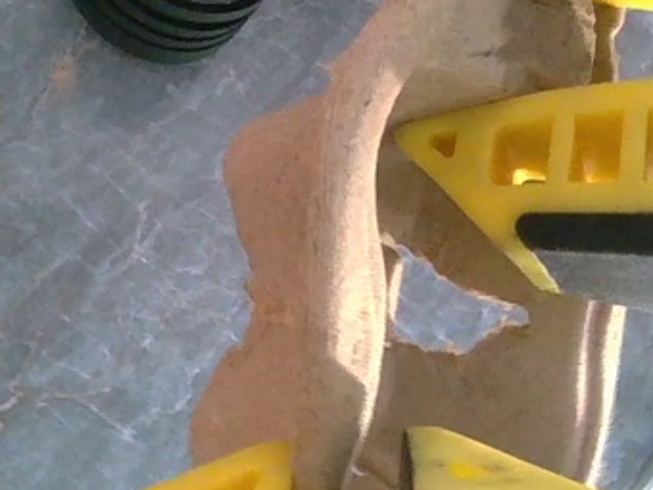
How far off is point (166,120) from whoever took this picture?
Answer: I'd estimate 370 millimeters.
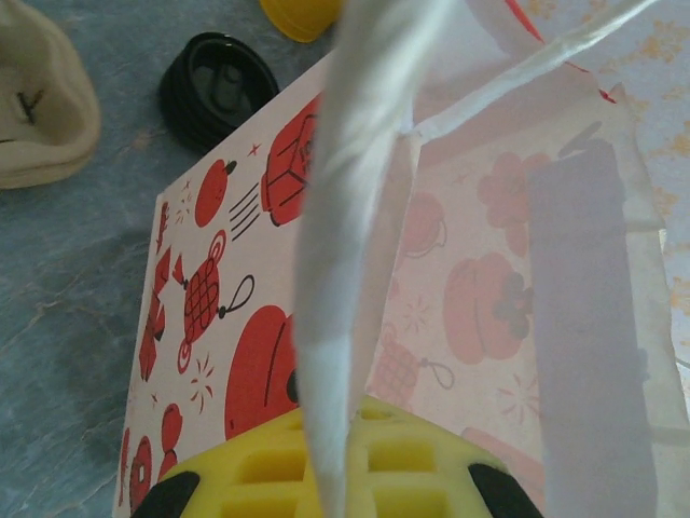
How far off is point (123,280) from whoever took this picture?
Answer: I'd estimate 322 millimeters.
